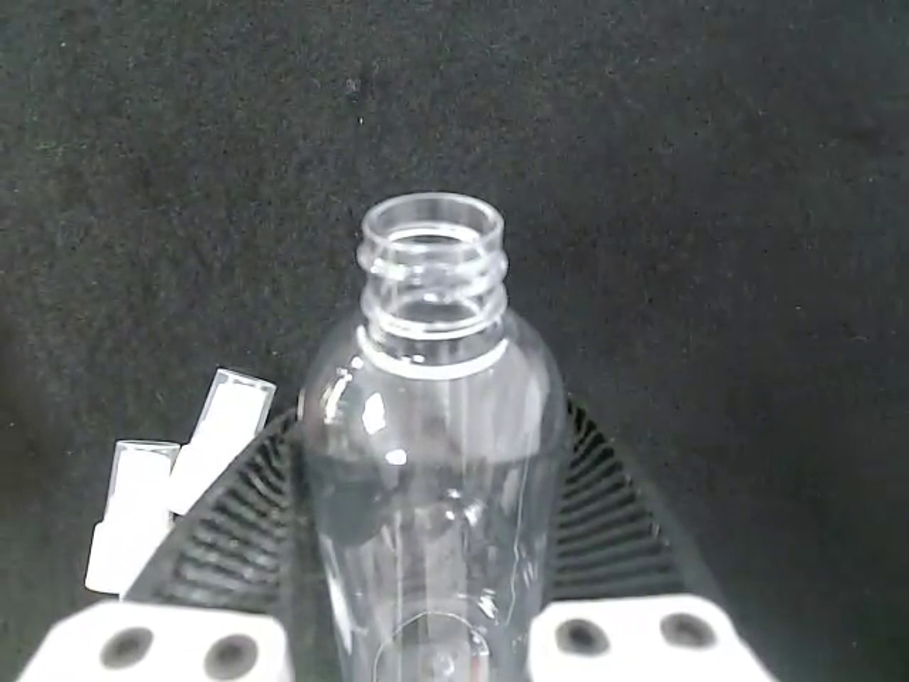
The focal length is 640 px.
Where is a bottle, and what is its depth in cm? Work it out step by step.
Position in the image: (433, 397)
Edges: (304, 437), (565, 437)
Span in pixels = 565 - 304 = 261 px
Actual span: about 4.6 cm
Depth = focal length * actual span / span in pixels = 640 * 4.6 / 261 = 11.3 cm
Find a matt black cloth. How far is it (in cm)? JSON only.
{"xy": [689, 164], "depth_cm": 18.8}
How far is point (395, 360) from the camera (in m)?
0.108
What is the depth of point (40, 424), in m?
0.208
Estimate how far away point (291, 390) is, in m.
0.198
